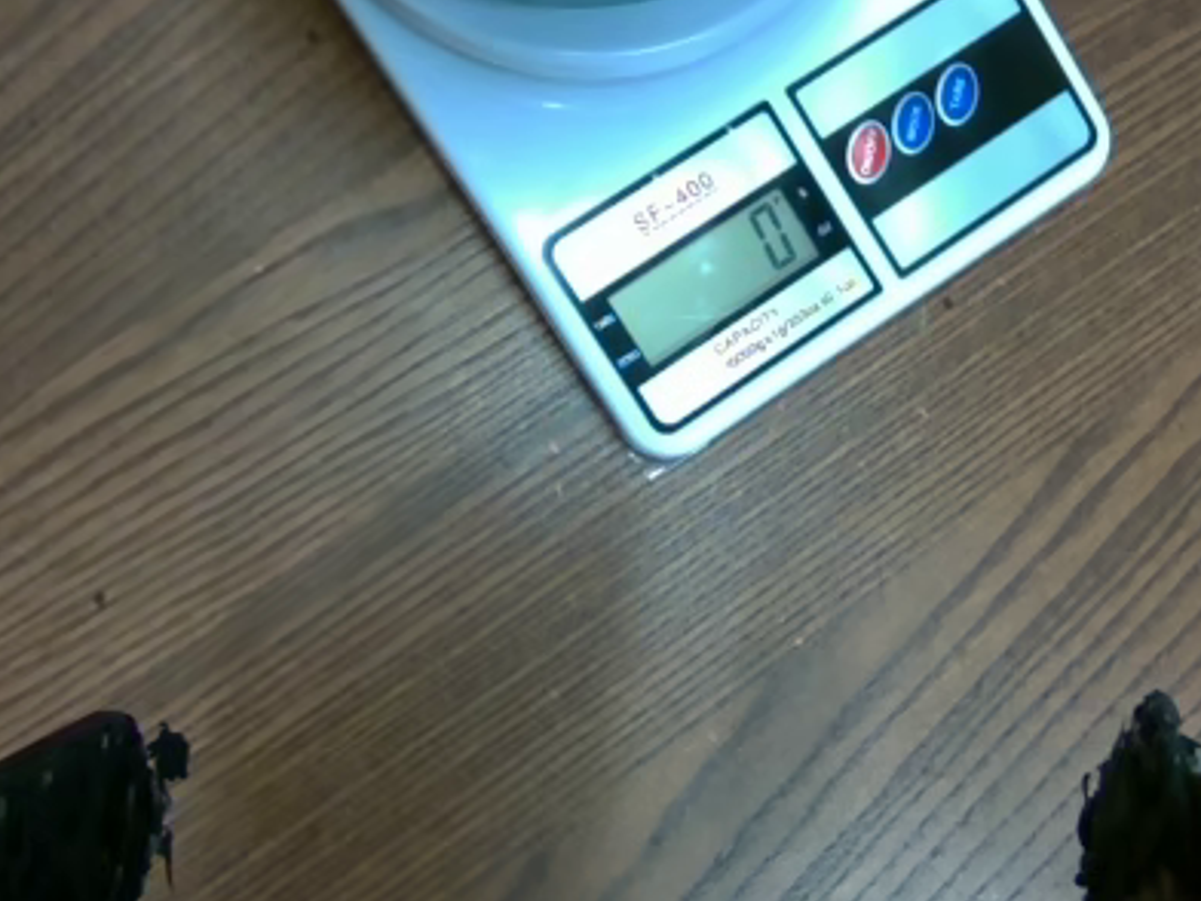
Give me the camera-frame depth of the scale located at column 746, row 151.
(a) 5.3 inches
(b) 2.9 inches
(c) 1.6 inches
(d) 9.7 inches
d
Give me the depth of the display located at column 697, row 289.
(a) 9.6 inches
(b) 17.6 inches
a
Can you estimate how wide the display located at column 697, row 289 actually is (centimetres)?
2.1 centimetres.
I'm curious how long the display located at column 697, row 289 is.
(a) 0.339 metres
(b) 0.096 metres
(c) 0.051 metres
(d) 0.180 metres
c
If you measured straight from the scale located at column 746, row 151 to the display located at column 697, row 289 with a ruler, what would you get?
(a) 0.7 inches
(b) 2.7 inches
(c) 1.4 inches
c
